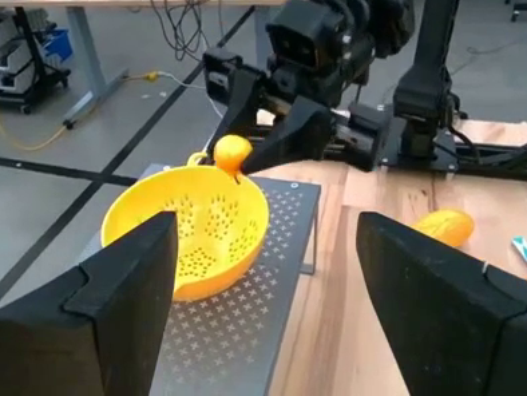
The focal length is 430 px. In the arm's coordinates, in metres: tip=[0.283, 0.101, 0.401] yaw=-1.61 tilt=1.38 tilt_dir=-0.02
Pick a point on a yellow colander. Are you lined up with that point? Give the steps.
Yellow colander: at (220, 206)
Where the gripper would land if it went straight down: below the picture
Gap right in the picture ≈ -0.043 m
Gap up in the picture ≈ 0.278 m
Picture right, in the arm's axes = (cos(yaw), sin(yaw)) = (cos(-1.61), sin(-1.61)) = (-0.039, -0.999)
Picture up, in the arm's axes = (-sin(yaw), cos(yaw)) = (0.999, -0.039)
Move = gap right × picture right + gap up × picture up = -0.043 × (-0.039, -0.999) + 0.278 × (0.999, -0.039) = (0.279, 0.032) m
New position = tip + move = (0.283, 0.101) + (0.279, 0.032) = (0.562, 0.133) m
Distance to move = √(0.279² + 0.032²) = 0.281 m
Lined up (within 0.02 m)? 0.281 ≥ 0.02, so no
